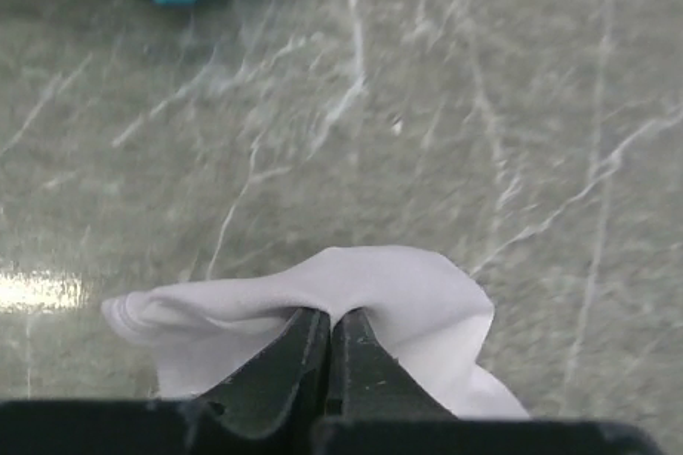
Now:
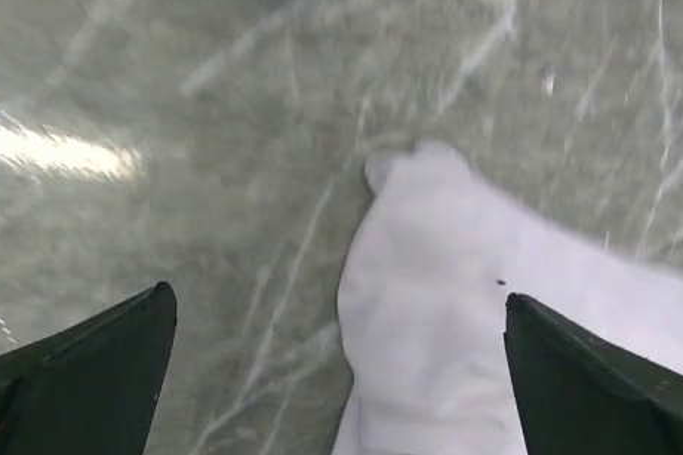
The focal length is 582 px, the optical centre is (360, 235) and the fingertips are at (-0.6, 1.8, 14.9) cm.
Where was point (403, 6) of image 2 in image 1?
[277, 78]
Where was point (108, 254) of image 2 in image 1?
[59, 265]
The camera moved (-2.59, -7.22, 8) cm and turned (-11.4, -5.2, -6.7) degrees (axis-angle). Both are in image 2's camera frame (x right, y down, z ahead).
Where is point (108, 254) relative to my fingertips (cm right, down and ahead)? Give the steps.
Same point in image 1: (59, 265)
Lens distortion: small
With the camera's turn undone = (59, 265) rotated by (11.4, 5.2, 6.7) degrees = (124, 118)
Shift in y = 118 - 254 = -136 px
Pixels from centre = 118 - 235 = -117 px
Depth = (focal length · move down - pixels from centre · move ahead) / shift = (582 · (-7.22) - (-117) · 8) / (-136) = (-4202.04 - (-936)) / (-136) = -3266.04 / (-136) = 24.0 cm
Right of the camera = (x - centre x) · depth / focal length = (108 - 360) · 24.0 / 582 = -10.4 cm
Down from the camera = (y - centre y) · depth / focal length = (254 - 235) · 24.0 / 582 = 0.8 cm
From the fingertips = (right, down, depth) - fingertips = (-10.4, 0.8, 24.0) - (-0.6, 1.8, 14.9) = (-9.8, -1.0, 9.1) cm
Between the fingers? no
